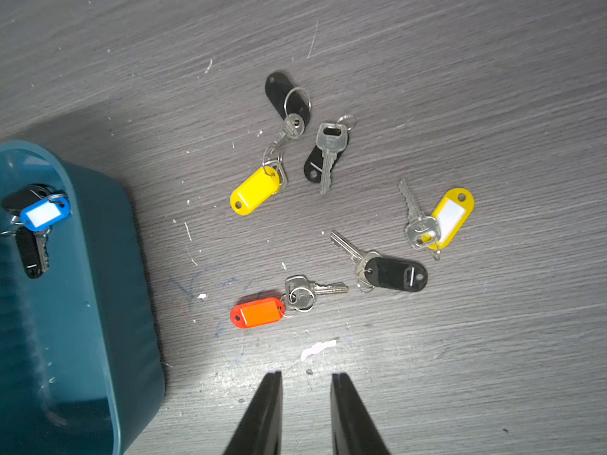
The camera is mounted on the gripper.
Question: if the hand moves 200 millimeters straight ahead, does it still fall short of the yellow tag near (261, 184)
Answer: no

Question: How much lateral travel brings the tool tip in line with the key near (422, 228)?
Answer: right: 84 millimeters

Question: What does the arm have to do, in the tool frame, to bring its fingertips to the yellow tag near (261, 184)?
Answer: left: 47 millimeters, up: 25 millimeters and forward: 152 millimeters

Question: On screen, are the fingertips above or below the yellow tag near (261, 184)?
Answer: below

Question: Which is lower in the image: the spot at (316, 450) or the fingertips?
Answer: the spot at (316, 450)

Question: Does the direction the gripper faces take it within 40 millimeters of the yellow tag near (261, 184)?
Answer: no

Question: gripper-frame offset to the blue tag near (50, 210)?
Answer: left: 243 millimeters, up: 0 millimeters and forward: 159 millimeters

